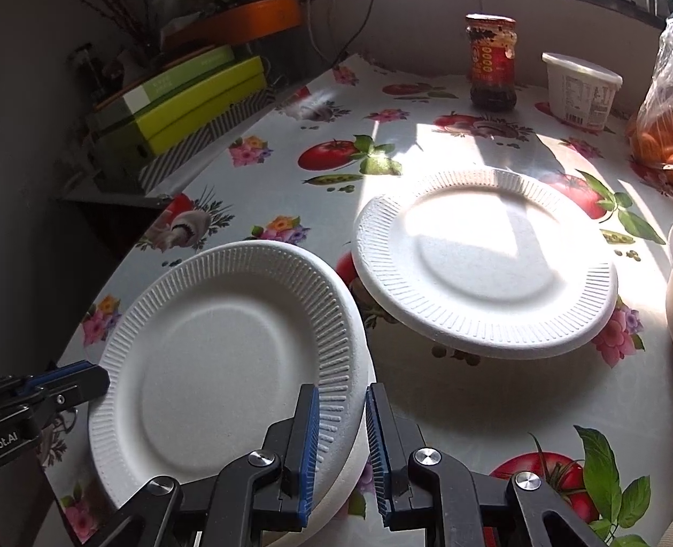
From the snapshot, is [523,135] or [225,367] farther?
[523,135]

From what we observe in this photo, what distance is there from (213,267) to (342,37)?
625 millimetres

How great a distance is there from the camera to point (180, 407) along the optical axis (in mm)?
147

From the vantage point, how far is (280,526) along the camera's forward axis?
0.190ft

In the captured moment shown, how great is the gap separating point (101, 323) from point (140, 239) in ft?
0.312

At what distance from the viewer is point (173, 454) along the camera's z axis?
13.1 centimetres

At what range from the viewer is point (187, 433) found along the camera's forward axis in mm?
137

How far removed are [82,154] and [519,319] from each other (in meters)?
1.038

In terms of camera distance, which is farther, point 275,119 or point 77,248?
point 77,248

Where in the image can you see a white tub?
[582,90]

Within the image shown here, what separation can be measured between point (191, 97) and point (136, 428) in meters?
0.476

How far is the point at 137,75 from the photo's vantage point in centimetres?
64.5

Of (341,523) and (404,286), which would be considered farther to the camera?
(404,286)

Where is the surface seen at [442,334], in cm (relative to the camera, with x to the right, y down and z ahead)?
(4.9, 2.8, 14.4)

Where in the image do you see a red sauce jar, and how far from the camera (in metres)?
(491, 61), 0.318 metres

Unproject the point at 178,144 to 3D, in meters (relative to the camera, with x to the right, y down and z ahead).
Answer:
(-0.239, -0.202, 0.434)

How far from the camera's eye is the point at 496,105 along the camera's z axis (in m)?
0.361

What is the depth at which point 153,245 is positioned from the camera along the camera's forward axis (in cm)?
29.5

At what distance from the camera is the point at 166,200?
0.396m

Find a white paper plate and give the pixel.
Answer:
(232, 357)
